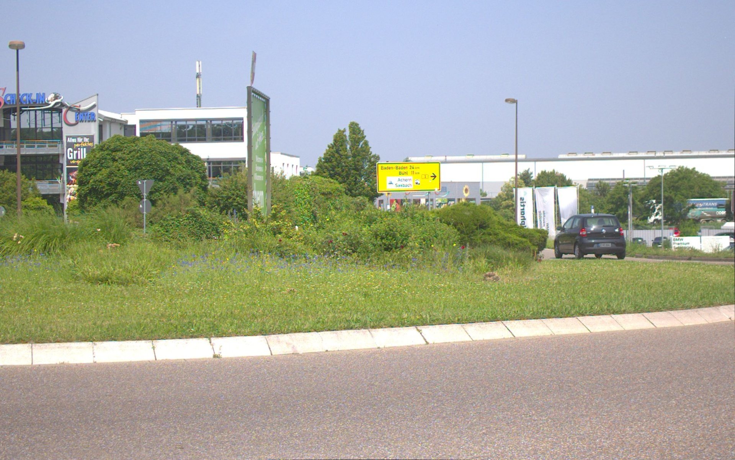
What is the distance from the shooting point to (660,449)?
7664 millimetres

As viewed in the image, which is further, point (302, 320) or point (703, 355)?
point (302, 320)

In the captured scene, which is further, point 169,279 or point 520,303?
point 169,279

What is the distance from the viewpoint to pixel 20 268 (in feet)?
56.1

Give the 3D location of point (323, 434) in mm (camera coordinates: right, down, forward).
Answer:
(-254, 1261, 7969)

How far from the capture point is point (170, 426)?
27.2ft

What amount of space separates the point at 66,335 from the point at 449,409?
4.13 m

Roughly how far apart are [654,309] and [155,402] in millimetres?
6965

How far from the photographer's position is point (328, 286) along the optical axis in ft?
53.9

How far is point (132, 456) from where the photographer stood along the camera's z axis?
7.36 metres

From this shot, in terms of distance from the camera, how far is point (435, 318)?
12934 mm

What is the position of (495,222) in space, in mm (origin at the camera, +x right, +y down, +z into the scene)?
(2773, -54, 27920)

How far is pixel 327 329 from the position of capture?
12118 millimetres

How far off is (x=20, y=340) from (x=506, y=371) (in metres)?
4.17

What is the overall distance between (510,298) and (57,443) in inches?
327

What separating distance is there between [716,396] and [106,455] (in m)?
4.54

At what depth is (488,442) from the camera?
7773 millimetres

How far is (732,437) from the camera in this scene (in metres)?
8.08

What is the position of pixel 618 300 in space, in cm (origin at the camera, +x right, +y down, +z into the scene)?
(288, 85, 1494)

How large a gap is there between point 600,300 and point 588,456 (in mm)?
8087

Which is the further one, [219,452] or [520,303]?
[520,303]

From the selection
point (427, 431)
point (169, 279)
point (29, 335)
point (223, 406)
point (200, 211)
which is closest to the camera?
point (427, 431)

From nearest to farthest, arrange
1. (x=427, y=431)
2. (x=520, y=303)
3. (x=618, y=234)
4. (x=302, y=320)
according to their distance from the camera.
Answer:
(x=427, y=431) → (x=302, y=320) → (x=520, y=303) → (x=618, y=234)
